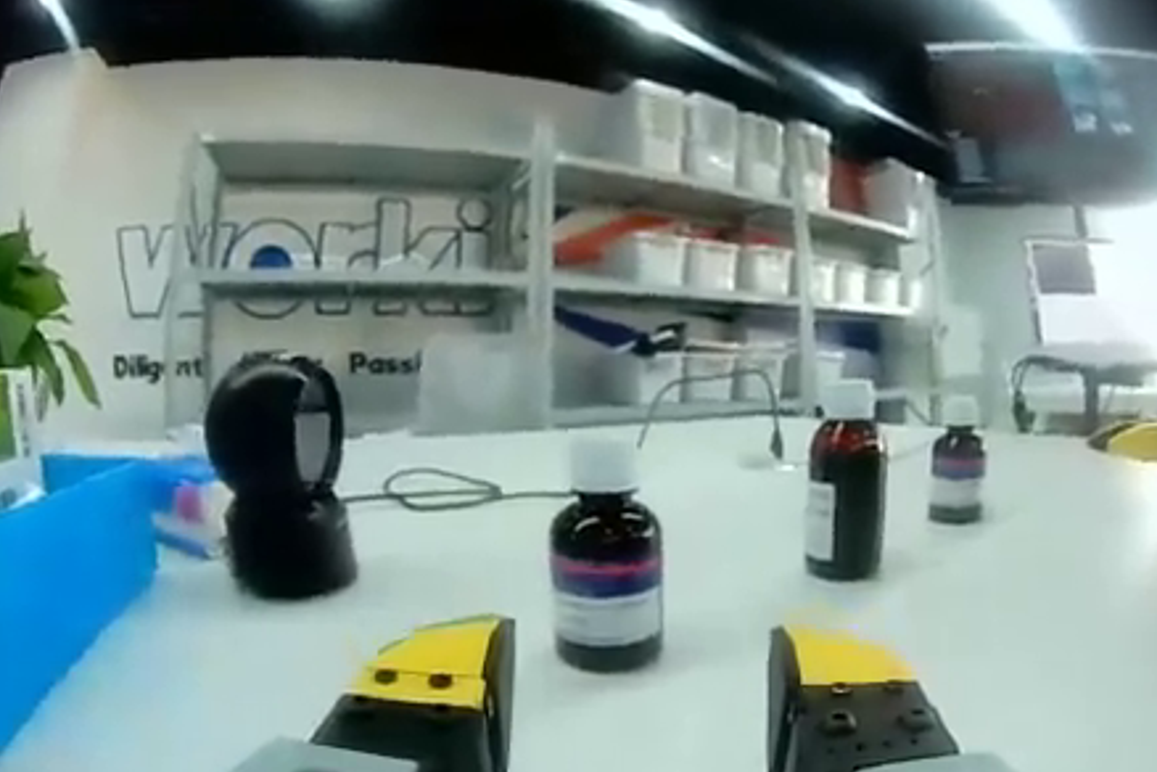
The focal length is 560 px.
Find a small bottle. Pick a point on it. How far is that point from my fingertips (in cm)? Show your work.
Where the fingertips would meet: pixel (616, 613), depth ≈ 12.4 cm
Small bottle: pixel (606, 538), depth ≈ 21.1 cm
Ahead = object depth − fingertip depth = 21.1 − 12.4 = 8.7 cm
Right of the fingertips ≈ -0.5 cm
Down from the fingertips ≈ 0.4 cm
Total distance = √(ahead² + right² + down²) = √(8.7² + (-0.5)² + 0.4²) = 8.7 cm
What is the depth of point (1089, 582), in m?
0.23
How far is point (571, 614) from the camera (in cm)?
21.3
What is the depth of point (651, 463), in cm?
72.1
